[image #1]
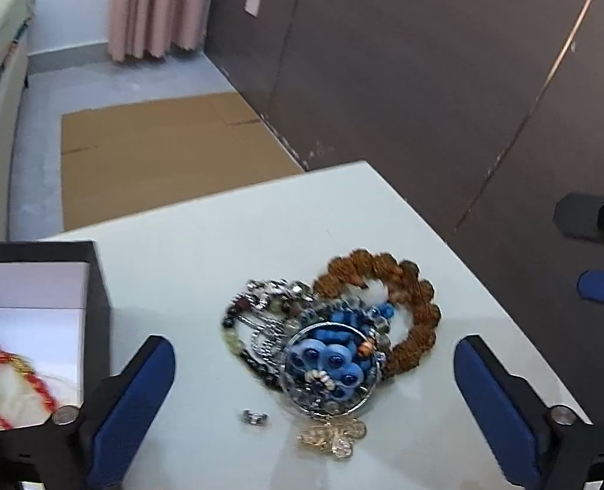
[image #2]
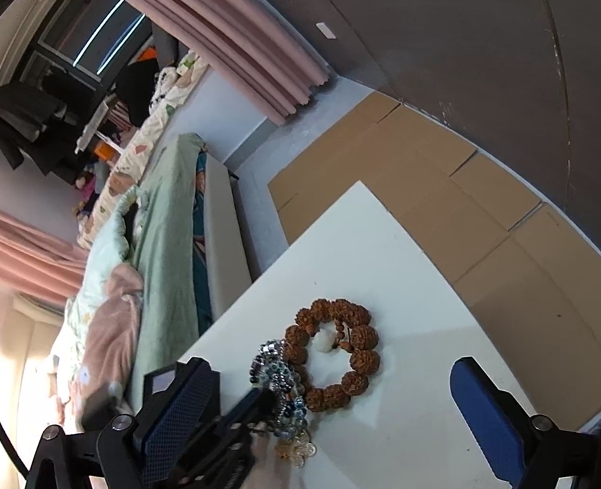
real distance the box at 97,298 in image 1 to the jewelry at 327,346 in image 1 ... 0.11 m
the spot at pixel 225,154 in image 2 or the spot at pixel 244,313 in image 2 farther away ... The spot at pixel 225,154 in image 2
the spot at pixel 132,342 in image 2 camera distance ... 0.55 m
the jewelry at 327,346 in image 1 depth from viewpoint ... 0.17 m
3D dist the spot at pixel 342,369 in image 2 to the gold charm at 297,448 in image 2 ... 0.08 m
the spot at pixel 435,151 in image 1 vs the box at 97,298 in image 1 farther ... The spot at pixel 435,151 in image 1
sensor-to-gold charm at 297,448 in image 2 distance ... 0.20 m
